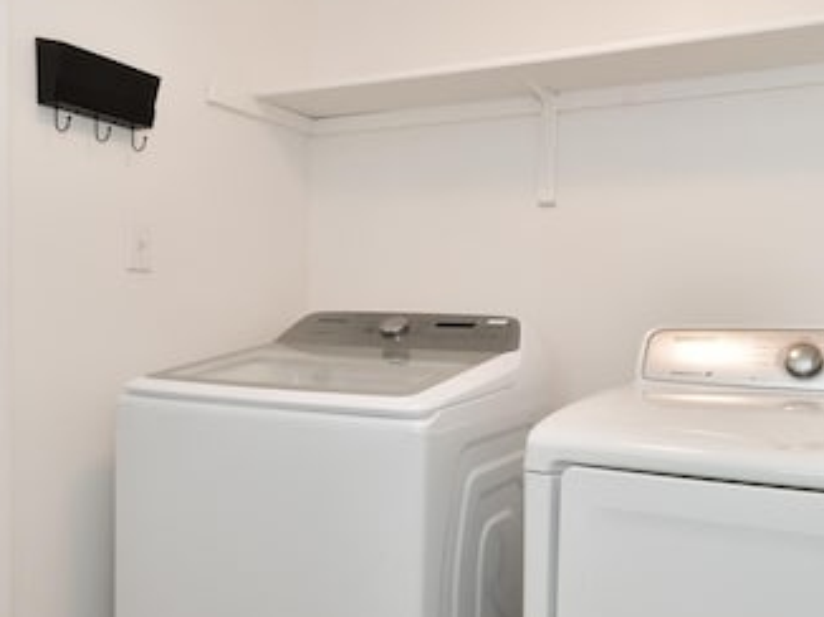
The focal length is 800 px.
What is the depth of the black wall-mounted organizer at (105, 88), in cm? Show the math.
Edges: (36, 79), (157, 111)
True size ≈ 27.6 cm
Size in the image = √((157 − 36)² + (111 − 79)²) = 125 px
Depth = focal length × true size / size in the image = 800 × 27.6 / 125 = 176.6 cm
